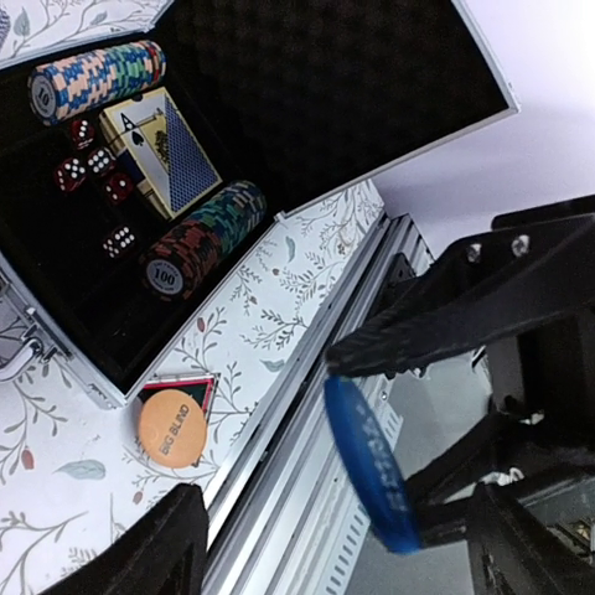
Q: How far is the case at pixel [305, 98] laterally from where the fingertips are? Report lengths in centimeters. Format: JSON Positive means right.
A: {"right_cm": -2.4}
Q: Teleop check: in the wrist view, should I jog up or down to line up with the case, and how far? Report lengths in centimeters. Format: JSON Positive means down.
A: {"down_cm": -9.2}
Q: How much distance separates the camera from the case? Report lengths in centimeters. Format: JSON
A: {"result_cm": 28.5}
